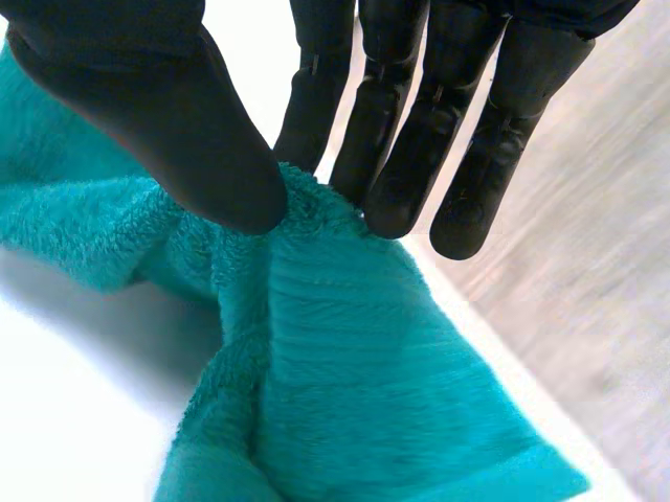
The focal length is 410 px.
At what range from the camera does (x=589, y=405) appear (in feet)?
1.712

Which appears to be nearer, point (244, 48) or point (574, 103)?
point (574, 103)

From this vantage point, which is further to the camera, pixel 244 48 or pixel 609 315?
pixel 244 48

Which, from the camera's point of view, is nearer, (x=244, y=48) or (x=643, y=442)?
(x=643, y=442)

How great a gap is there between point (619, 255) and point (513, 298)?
5.69 inches

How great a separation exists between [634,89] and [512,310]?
32.9cm

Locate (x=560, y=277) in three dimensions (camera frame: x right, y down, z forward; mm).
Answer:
(314, 41, 561)

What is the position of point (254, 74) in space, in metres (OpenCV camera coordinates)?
(-0.156, -0.353, 0.838)

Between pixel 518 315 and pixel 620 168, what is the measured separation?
23.4 cm

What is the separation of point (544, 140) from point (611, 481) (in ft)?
1.456

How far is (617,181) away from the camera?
1.729 feet

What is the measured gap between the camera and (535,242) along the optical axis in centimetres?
58.8

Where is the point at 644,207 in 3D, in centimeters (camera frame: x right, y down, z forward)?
(38.7, -4.9, 50.4)

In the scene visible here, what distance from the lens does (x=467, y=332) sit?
1.887 feet

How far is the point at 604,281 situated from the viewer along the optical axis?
0.525 metres

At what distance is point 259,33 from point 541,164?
56.4 centimetres

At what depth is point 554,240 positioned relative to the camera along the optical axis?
0.572m

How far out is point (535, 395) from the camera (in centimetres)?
53.6

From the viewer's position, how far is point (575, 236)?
0.554 metres

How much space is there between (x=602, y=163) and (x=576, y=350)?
0.820 ft

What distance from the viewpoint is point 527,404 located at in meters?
0.510
